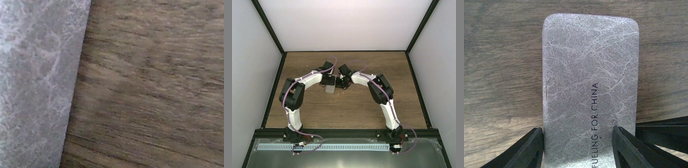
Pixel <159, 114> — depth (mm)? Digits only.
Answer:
78
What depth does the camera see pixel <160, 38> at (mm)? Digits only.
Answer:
73
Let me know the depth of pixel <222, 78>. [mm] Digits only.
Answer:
69
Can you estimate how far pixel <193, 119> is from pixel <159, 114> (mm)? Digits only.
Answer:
8
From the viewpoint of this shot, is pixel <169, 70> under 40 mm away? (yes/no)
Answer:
No
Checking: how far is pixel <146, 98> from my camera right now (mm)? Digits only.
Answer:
78
